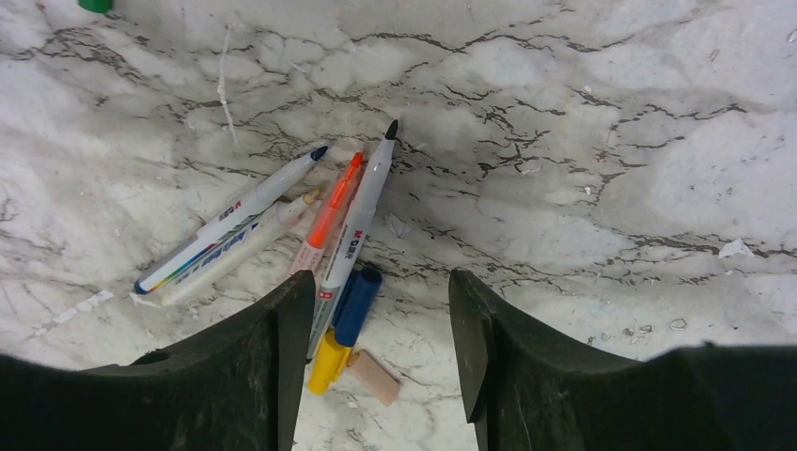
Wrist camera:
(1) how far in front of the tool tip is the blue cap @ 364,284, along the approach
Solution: 1.2 centimetres
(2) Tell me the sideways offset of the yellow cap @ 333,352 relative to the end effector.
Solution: Left: 2.6 centimetres
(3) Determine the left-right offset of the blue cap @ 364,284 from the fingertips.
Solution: Left: 0.9 centimetres
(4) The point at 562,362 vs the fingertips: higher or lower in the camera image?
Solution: Lower
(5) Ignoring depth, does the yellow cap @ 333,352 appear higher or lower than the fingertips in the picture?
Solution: Lower
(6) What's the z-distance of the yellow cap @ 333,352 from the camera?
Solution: 19.7 centimetres
